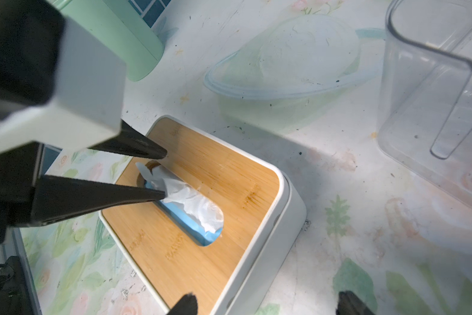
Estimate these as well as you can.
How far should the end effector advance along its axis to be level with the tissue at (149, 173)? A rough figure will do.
10 centimetres
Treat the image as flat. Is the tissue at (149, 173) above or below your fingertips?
above
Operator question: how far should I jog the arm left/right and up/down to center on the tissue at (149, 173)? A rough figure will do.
left 10 centimetres; up 2 centimetres
